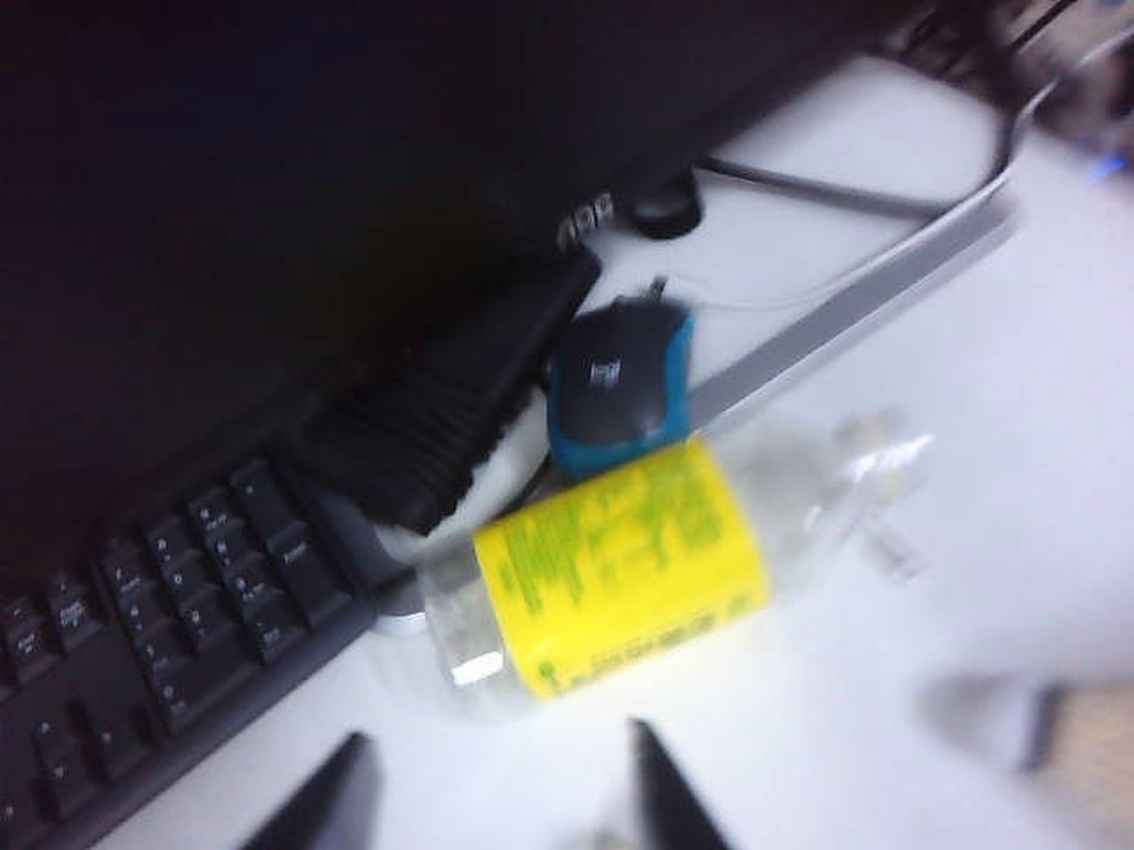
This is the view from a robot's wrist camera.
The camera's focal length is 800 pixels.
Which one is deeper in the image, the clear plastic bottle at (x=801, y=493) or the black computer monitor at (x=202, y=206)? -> clear plastic bottle
